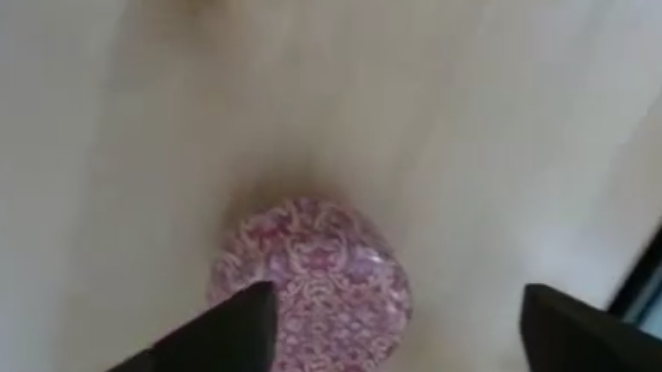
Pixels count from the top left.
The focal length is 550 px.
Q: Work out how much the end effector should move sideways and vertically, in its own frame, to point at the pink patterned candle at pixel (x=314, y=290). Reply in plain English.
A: The in-plane displacement from the gripper axis to the pink patterned candle at pixel (x=314, y=290) amounts to 1.9cm to the left and 2.1cm down.
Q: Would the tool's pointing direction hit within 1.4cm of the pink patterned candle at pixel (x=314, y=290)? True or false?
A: False
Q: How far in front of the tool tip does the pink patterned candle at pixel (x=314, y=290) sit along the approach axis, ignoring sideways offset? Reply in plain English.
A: The axial distance from the jaws to the pink patterned candle at pixel (x=314, y=290) is 4.6cm.
